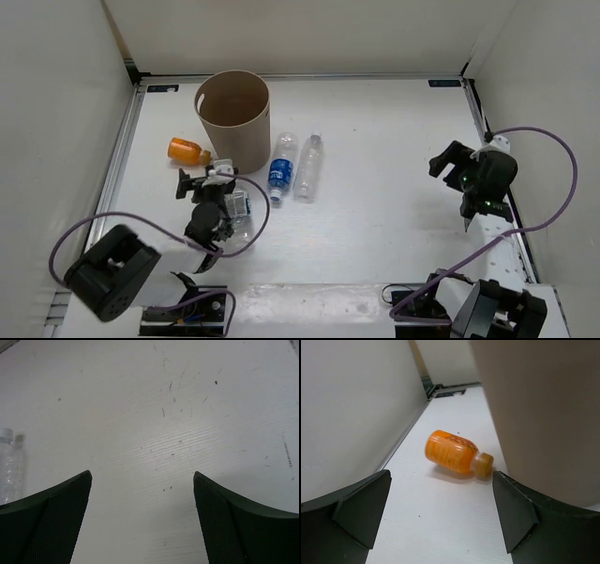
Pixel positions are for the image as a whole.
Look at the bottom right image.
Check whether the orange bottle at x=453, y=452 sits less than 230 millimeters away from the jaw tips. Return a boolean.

true

